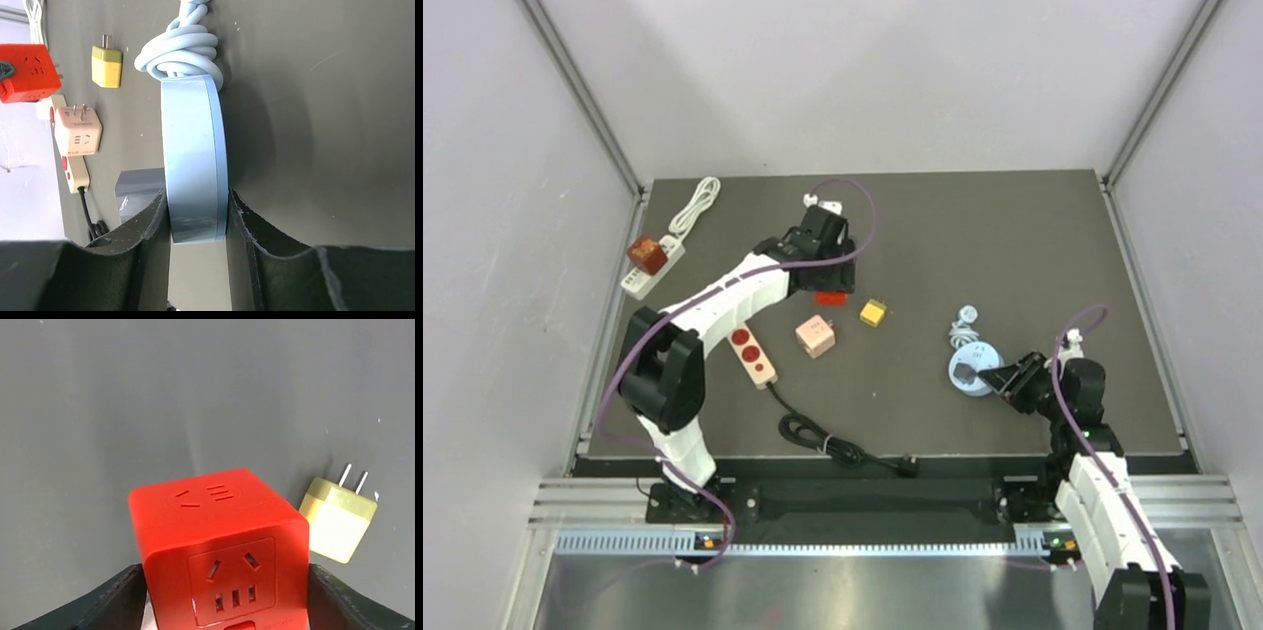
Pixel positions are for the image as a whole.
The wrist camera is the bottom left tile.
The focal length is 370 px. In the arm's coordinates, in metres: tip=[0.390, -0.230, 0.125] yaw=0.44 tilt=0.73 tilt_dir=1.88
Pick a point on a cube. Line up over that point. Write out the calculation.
Cube: pixel (222, 568)
Where the gripper would land: (224, 573)
Error right in the picture ≈ -0.002 m
Error up in the picture ≈ 0.009 m
Picture right, in the arm's axes = (cos(yaw), sin(yaw)) = (cos(0.44), sin(0.44)) = (0.905, 0.426)
Picture up, in the arm's axes = (-sin(yaw), cos(yaw)) = (-0.426, 0.905)
Move = error right × picture right + error up × picture up = -0.002 × (0.905, 0.426) + 0.009 × (-0.426, 0.905) = (-0.006, 0.007) m
Target = tip + move = (0.390, -0.230) + (-0.006, 0.007) = (0.384, -0.223) m
Length of the move = √((-0.006)² + 0.007²) = 0.009 m
Already lined up (within 0.02 m)? 0.009 < 0.02, so yes
